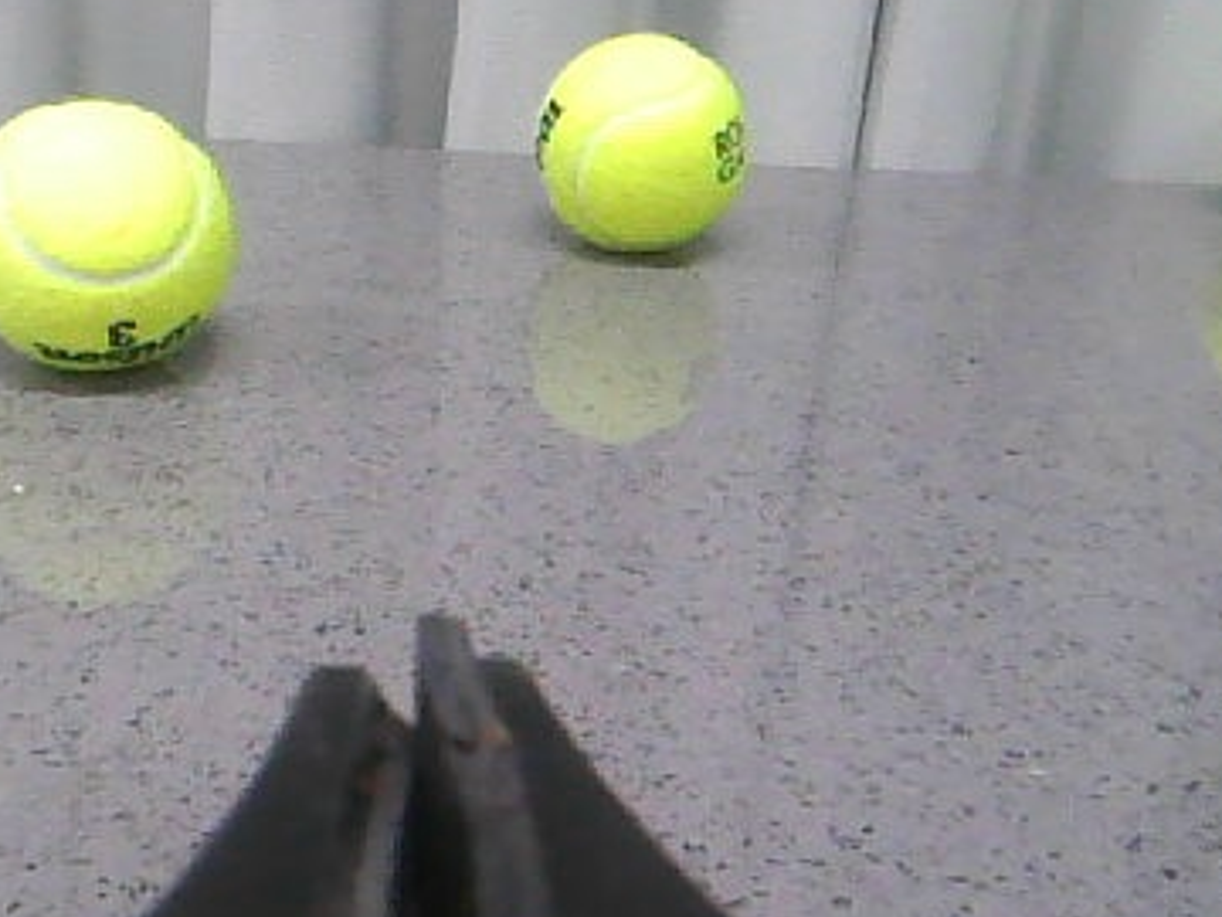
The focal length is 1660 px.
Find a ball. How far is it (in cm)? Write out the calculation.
Pixel: (89, 215)
Edges: (95, 100), (95, 368)
Apparent span = 368 - 100 = 268 px
Real span ≈ 6.4 cm
Depth = focal length × real span / apparent span = 1660 × 6.4 / 268 = 39.6 cm
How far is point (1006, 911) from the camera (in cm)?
24.3
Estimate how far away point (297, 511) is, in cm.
35.4
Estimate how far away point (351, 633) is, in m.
0.31
